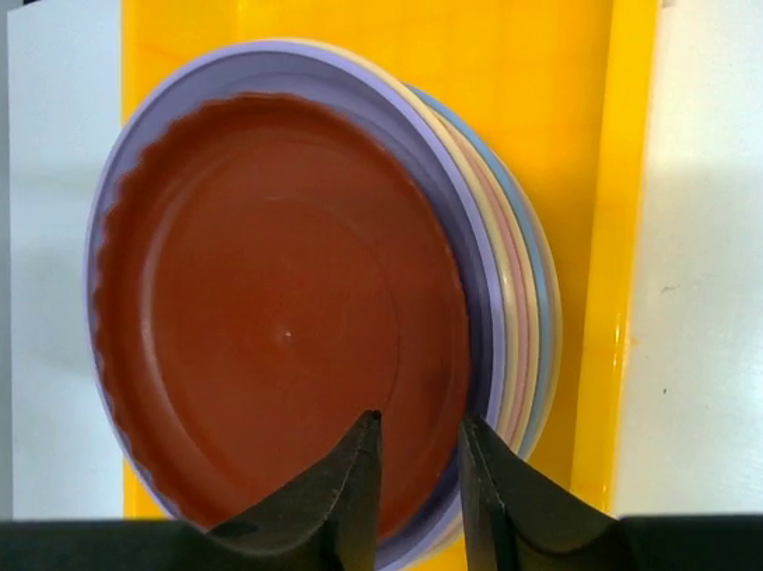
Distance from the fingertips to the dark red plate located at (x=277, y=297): 91 millimetres.
